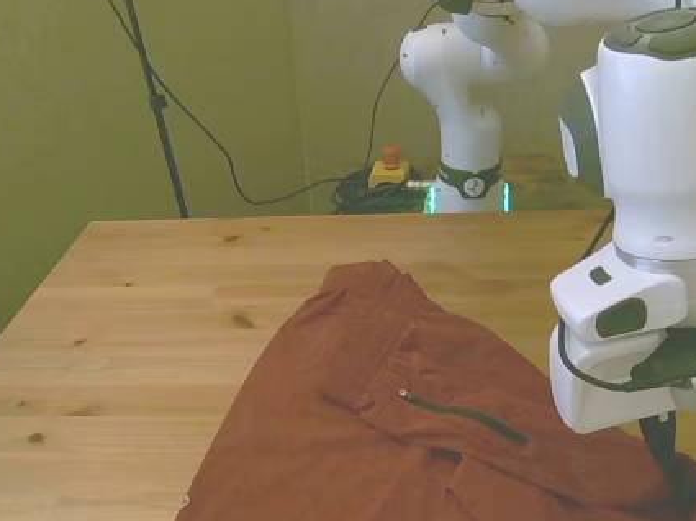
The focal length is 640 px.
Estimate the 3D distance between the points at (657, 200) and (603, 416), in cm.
15.7
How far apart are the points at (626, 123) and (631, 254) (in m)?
0.084
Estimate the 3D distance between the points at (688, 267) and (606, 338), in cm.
6.6
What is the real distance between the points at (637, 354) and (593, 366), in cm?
3.1
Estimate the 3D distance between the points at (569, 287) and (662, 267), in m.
0.062
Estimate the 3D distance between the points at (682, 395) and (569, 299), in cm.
10.7
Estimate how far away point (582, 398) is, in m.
0.432
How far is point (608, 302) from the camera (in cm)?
39.3
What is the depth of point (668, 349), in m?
0.424
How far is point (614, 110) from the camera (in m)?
0.368
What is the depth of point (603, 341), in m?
0.407
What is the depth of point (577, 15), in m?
0.587
